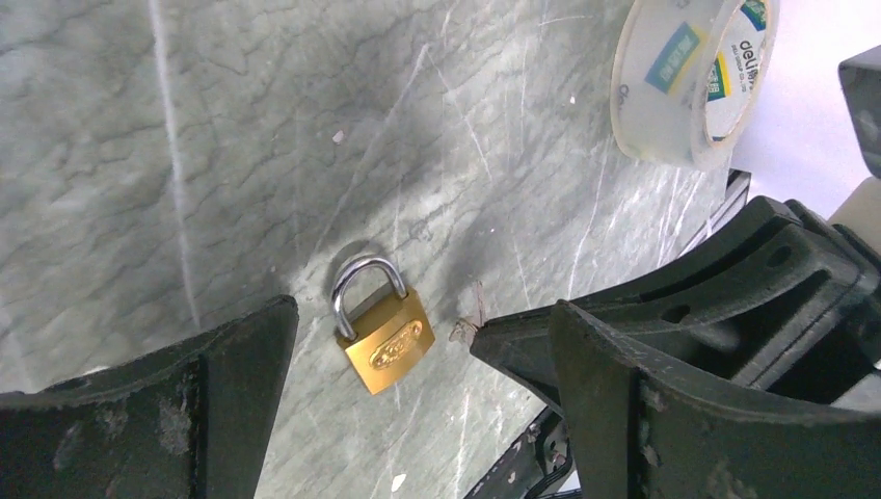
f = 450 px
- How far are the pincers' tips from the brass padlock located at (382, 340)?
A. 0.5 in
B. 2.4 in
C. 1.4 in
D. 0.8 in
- C
